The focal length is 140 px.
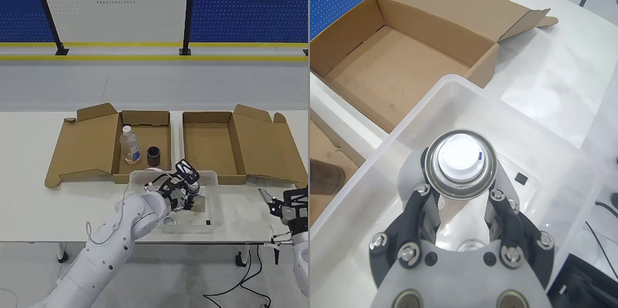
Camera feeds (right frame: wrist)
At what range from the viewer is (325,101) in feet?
0.887

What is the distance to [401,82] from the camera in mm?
279

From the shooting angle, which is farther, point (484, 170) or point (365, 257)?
point (365, 257)

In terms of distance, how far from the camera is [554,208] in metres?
0.209

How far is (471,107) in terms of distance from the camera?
18.2 centimetres

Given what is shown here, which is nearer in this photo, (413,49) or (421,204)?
(421,204)

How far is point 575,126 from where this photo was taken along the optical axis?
25.0 centimetres

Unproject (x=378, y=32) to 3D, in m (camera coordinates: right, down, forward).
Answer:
(-0.211, -0.301, 0.325)

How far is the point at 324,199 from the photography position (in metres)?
0.210

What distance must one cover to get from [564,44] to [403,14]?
359 mm

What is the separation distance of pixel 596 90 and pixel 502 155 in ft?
0.806

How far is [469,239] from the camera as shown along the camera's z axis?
0.196m

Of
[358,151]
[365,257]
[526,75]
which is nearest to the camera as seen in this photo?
[365,257]

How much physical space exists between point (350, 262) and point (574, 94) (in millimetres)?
485

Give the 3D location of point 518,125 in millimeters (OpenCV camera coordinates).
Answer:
(58, -31, 153)

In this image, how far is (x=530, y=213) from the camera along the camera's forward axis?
20.7cm

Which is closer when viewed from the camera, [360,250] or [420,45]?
[360,250]

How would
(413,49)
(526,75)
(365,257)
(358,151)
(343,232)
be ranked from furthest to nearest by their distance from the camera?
(413,49)
(526,75)
(358,151)
(365,257)
(343,232)

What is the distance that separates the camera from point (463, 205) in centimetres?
21.0

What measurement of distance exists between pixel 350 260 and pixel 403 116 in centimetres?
24.8

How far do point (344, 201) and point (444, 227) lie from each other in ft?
0.432

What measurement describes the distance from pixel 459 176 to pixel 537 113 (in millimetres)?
235

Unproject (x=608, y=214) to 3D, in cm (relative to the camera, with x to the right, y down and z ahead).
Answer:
(94.7, 38.7, 84.7)
